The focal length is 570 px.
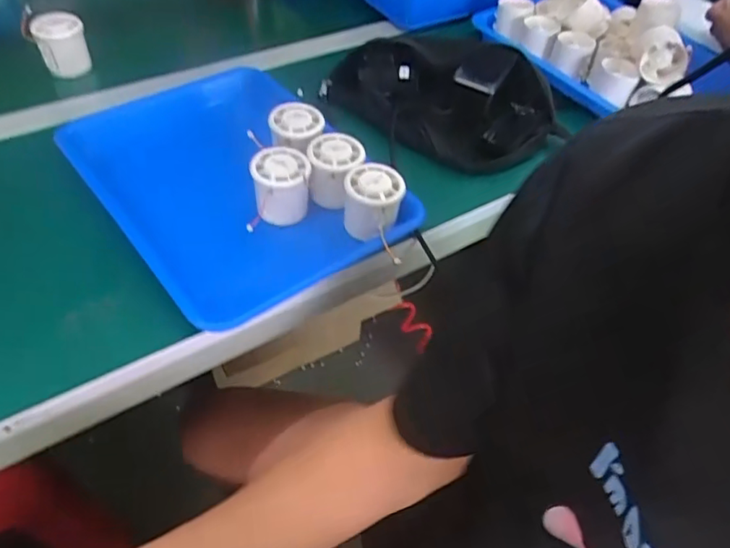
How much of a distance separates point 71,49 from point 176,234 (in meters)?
0.271

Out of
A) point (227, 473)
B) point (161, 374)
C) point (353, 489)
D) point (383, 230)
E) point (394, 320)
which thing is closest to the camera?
point (353, 489)

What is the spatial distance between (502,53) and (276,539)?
1.903 ft

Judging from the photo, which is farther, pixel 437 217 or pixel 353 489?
pixel 437 217

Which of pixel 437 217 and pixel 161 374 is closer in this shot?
pixel 161 374

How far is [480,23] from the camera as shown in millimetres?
827

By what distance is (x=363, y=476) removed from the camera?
42.2 centimetres

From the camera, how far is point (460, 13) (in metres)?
0.859

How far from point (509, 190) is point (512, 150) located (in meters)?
0.052

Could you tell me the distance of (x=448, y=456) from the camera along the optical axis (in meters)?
0.426

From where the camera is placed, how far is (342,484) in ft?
1.380

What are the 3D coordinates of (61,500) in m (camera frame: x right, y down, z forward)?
(-0.406, 0.304, 0.765)

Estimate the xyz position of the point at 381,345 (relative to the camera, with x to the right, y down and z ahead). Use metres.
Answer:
(0.037, 0.165, 1.307)

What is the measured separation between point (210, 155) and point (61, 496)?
0.500m

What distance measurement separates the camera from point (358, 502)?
43.1 centimetres

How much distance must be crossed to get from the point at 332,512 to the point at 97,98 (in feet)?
1.813

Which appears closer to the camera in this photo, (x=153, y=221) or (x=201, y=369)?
(x=201, y=369)

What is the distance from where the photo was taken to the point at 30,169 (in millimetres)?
579

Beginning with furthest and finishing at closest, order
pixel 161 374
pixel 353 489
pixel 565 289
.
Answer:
pixel 161 374 > pixel 353 489 > pixel 565 289

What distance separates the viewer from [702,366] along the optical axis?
10.13 inches

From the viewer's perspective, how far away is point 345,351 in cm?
129.0

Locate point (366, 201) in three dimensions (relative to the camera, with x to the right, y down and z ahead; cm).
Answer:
(0.2, -6.6, 52.2)

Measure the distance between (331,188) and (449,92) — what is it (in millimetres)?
221
